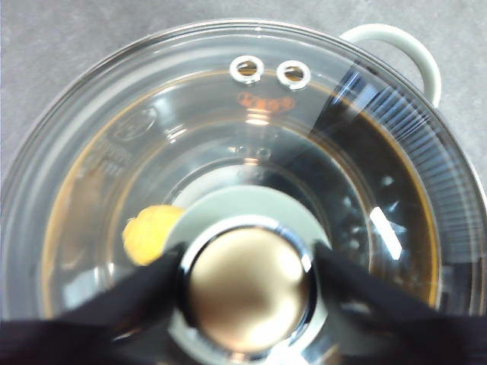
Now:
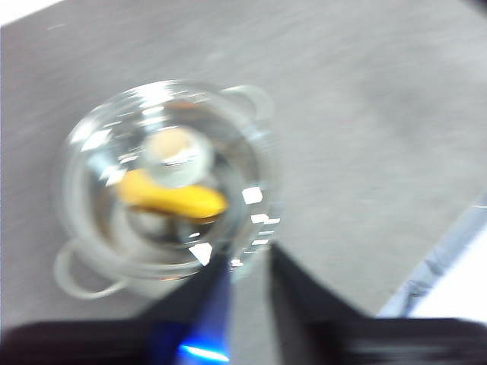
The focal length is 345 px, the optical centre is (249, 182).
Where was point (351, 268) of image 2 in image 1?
out of view
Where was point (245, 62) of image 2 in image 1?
out of view
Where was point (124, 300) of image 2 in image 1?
out of view
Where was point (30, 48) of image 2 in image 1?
out of view
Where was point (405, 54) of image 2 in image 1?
out of view
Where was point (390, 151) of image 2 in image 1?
out of view
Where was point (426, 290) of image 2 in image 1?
out of view
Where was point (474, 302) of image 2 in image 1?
out of view
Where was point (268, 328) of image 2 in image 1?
out of view
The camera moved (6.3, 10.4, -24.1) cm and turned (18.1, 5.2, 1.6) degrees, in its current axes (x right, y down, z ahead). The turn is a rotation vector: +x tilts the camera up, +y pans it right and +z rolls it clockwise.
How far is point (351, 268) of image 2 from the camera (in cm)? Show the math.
Match in image 1: out of view, so can't triangulate
Depth by eye ≈ 49.9 cm
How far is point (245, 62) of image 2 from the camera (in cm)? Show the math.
Match in image 1: out of view, so can't triangulate
Depth by eye ≈ 63.7 cm
